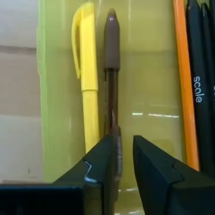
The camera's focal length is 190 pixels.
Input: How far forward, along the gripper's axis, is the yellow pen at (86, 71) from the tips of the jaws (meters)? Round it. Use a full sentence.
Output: The axial distance from the jaws to the yellow pen at (86, 71) is 0.03 meters.
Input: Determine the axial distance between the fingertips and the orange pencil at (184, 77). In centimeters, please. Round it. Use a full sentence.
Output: Moving straight along its axis, the tool tip reaches the level of the orange pencil at (184, 77) after 4 centimeters.
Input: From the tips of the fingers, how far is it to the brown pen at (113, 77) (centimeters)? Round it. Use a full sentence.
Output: The distance from the fingertips to the brown pen at (113, 77) is 5 centimeters.
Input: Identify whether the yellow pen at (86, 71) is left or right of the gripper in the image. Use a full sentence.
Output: In this image, the yellow pen at (86, 71) sits on the gripper's left.
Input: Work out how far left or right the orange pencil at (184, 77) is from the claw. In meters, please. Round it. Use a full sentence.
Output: The side offset from the fingertips to the orange pencil at (184, 77) works out to 0.05 meters right.
